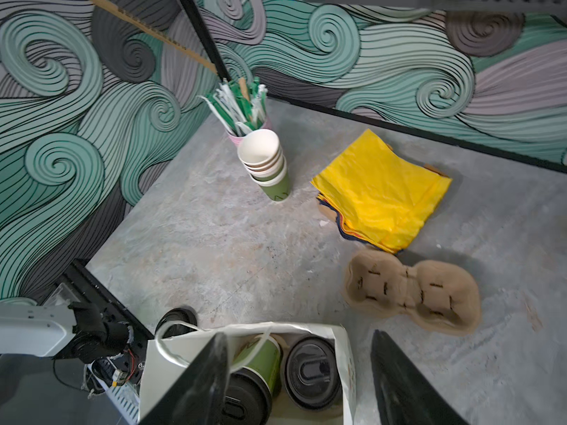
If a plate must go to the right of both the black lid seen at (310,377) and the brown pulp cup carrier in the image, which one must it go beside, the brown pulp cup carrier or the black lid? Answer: the brown pulp cup carrier
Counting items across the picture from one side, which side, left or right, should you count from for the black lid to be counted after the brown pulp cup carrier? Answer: right
